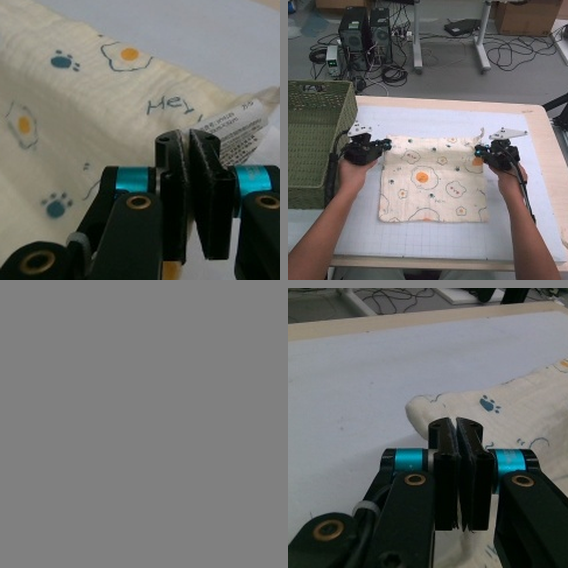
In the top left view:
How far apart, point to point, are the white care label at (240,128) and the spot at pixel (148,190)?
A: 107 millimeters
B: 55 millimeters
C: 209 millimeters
B: 55 millimeters
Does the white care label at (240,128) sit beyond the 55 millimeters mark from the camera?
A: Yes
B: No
A: Yes
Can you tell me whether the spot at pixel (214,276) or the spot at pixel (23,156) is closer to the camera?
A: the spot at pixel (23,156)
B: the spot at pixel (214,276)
B: the spot at pixel (214,276)
